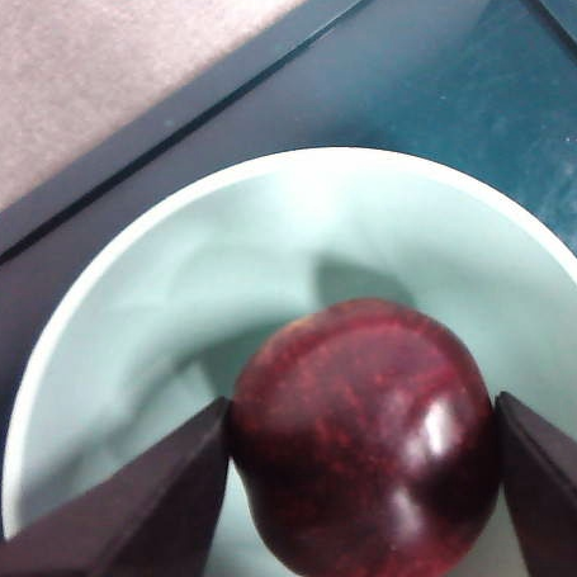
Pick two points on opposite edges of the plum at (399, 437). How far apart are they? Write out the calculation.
True size ~ 5.0 cm
Edges: (231, 437), (495, 437)
Size in pixels = 495 - 231 = 264 px
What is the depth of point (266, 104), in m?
0.172
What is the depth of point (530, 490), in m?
0.098
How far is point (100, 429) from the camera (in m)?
0.120
